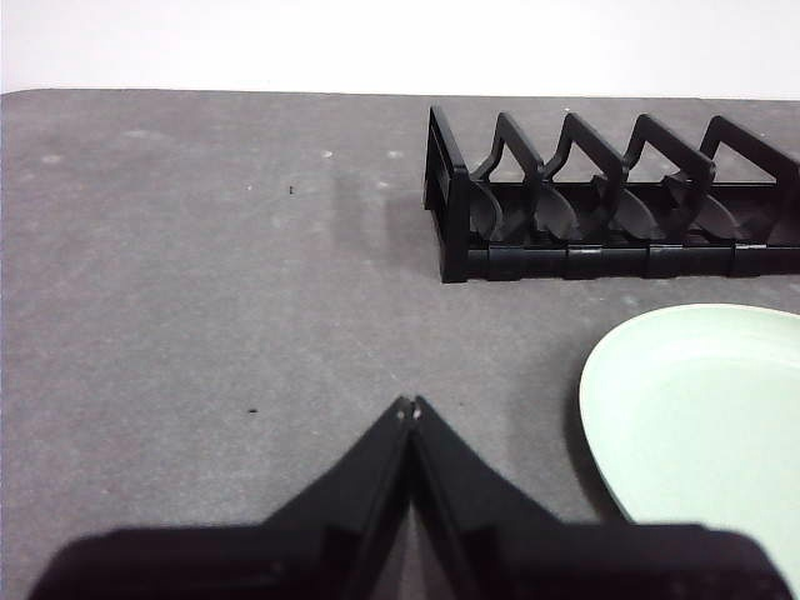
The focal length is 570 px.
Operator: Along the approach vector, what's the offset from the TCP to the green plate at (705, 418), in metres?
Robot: 0.124
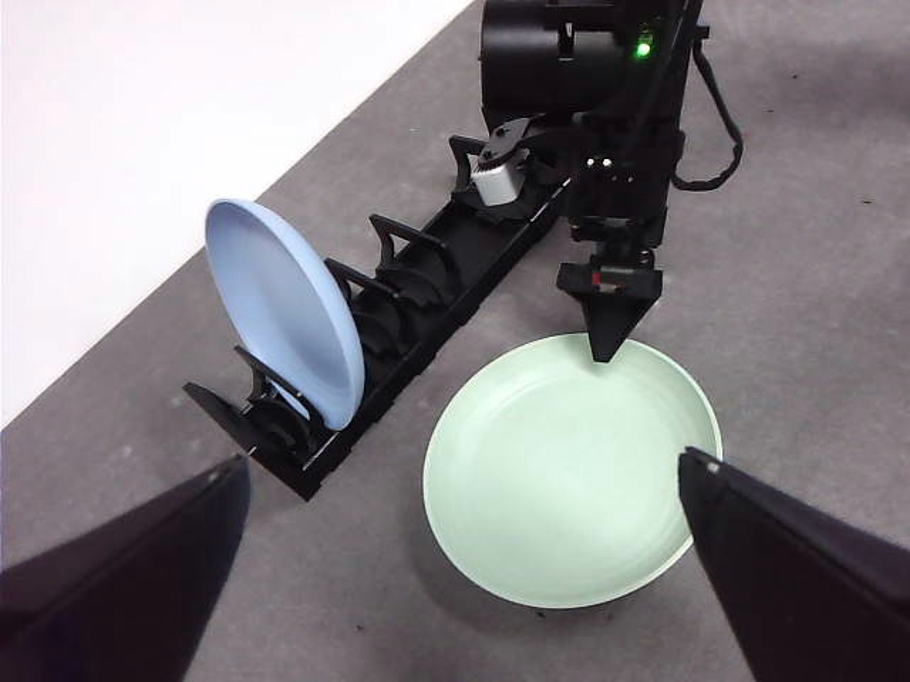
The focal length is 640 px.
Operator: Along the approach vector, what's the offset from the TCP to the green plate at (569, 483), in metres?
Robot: 0.265
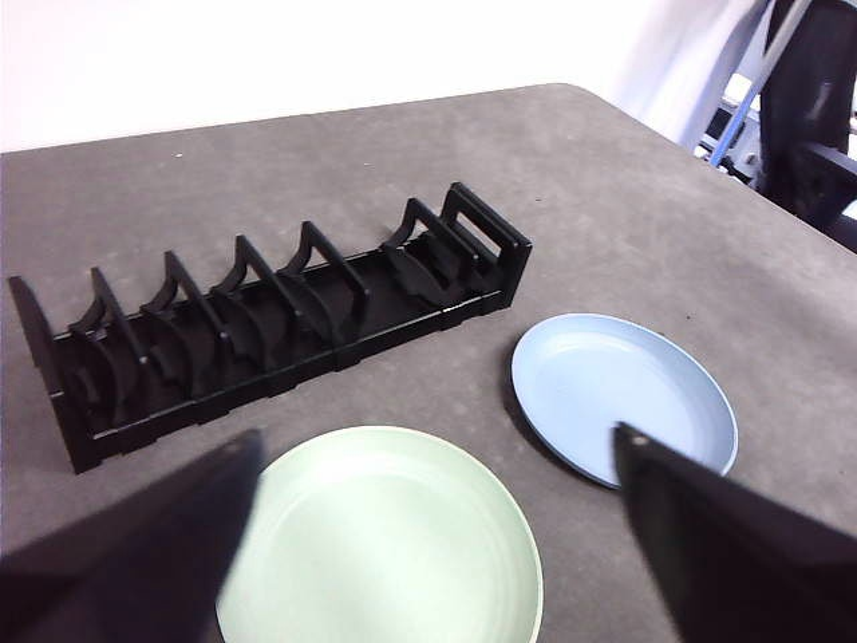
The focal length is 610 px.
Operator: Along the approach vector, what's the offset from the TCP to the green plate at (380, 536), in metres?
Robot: 0.220
